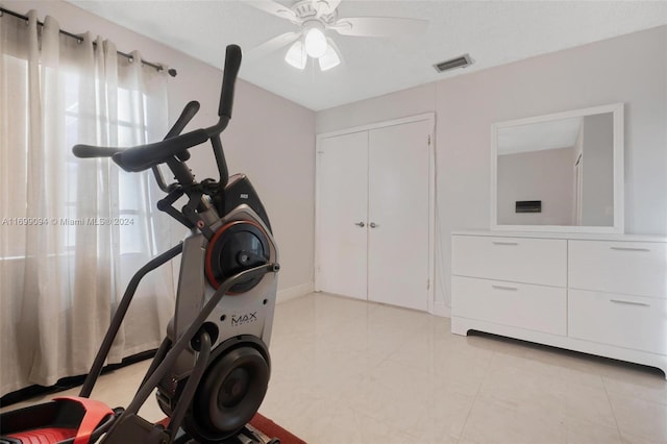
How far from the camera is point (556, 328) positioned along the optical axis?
2.13m

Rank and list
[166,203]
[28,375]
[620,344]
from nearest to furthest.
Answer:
[166,203], [28,375], [620,344]

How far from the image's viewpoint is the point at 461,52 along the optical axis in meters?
2.45

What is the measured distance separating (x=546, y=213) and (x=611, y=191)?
1.37 feet

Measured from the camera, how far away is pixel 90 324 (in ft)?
5.84

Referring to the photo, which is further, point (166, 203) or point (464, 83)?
point (464, 83)

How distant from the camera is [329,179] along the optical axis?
3750mm

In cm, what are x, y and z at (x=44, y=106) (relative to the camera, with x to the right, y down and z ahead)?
(-161, -64, 167)

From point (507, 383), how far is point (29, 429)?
2.15m

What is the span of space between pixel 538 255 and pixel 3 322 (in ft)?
10.7

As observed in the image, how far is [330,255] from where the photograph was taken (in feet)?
12.3

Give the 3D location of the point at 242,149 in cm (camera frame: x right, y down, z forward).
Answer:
(-90, -72, 297)

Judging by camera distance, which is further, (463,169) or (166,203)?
(463,169)

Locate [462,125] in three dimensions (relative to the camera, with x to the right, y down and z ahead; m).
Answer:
(1.23, -0.92, 2.87)

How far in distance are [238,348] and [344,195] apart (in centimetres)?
272

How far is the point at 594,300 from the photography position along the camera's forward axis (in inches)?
79.1

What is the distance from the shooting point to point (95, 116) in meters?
1.84

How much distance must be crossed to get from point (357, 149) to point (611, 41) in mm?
2261

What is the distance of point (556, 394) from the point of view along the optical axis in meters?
1.64

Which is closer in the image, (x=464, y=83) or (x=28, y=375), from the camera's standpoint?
(x=28, y=375)

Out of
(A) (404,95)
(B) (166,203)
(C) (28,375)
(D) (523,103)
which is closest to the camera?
(B) (166,203)

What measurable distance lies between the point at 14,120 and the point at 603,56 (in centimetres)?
387

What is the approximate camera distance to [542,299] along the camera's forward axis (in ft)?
7.14
